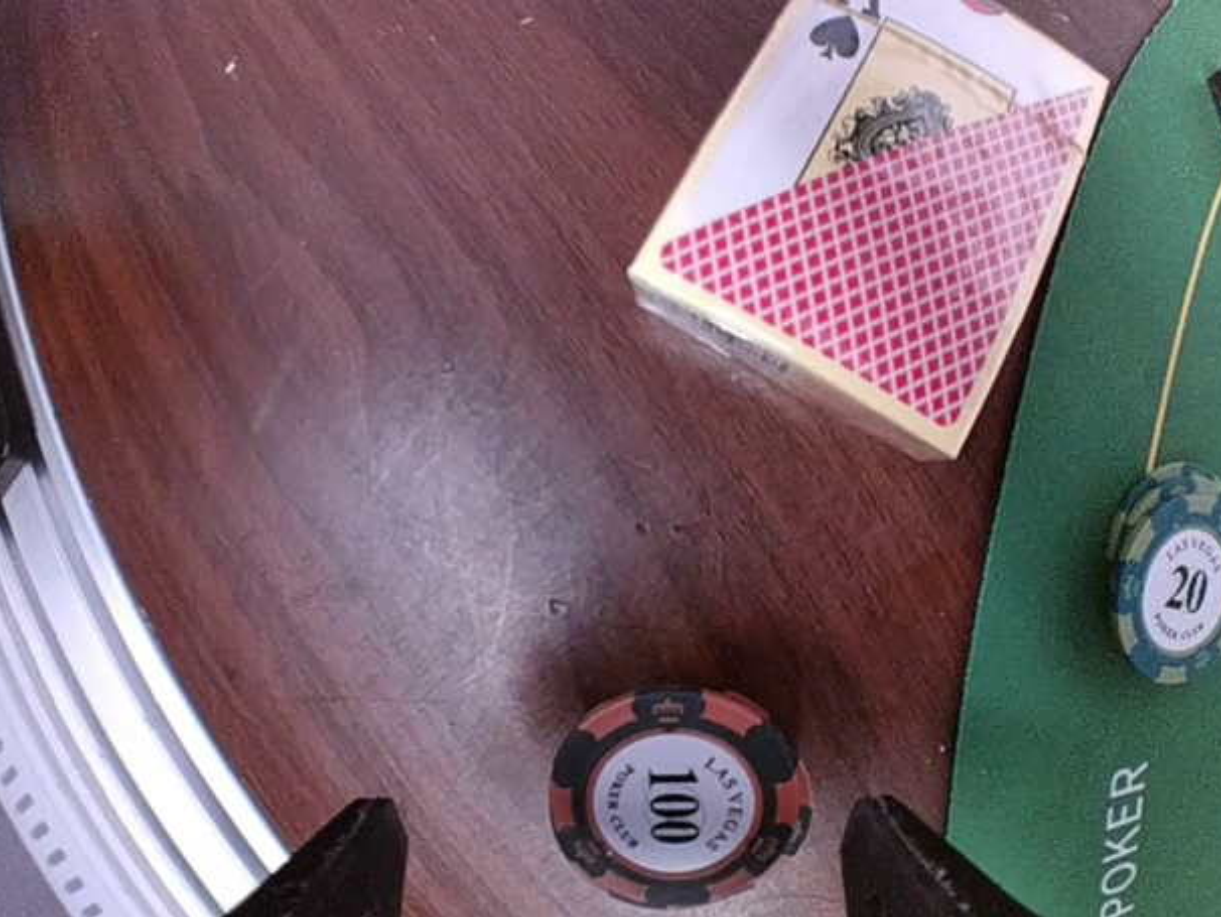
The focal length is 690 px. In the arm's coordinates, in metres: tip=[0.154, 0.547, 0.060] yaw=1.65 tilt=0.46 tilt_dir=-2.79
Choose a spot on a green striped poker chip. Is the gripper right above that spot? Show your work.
Green striped poker chip: pixel (1181, 543)
Spot straight below the gripper: (629, 823)
Error right in the picture ≈ 0.111 m
Error up in the picture ≈ 0.039 m
Picture right, in the arm's axes = (cos(yaw), sin(yaw)) = (cos(1.65), sin(1.65)) = (-0.079, 0.997)
Picture up, in the arm's axes = (-sin(yaw), cos(yaw)) = (-0.997, -0.079)
Move = error right × picture right + error up × picture up = 0.111 × (-0.079, 0.997) + 0.039 × (-0.997, -0.079) = (-0.048, 0.108) m
Goal = tip + move = (0.154, 0.547) + (-0.048, 0.108) = (0.106, 0.655) m
Length of the move = √((-0.048)² + 0.108²) = 0.118 m
Lined up (within 0.02 m)? 0.118 ≥ 0.02, so no
